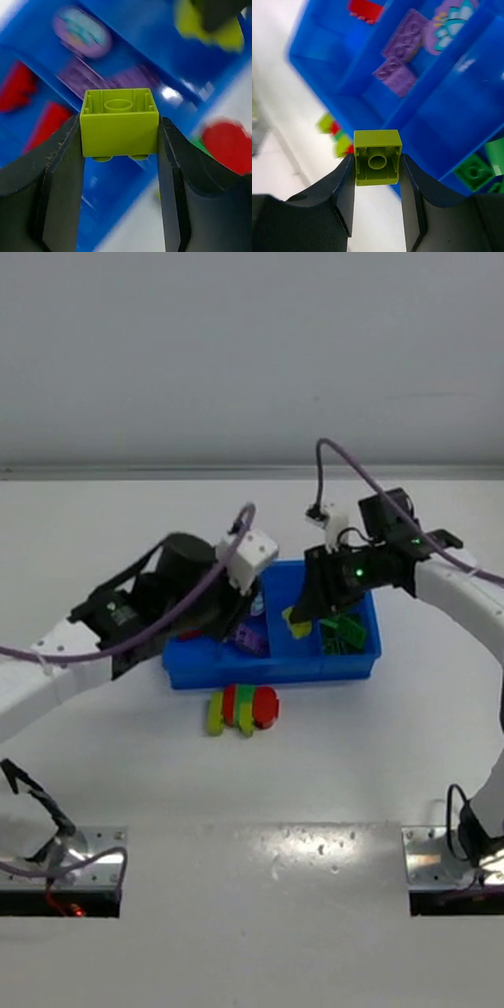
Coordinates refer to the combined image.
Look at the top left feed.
Please report the distance between the lens and the yellow-green brick at (118,122). Reply in plain English. -> About 12.7 cm.
What does the yellow-green brick at (118,122) measure across? Reply in plain English. -> It's about 3.1 cm across.
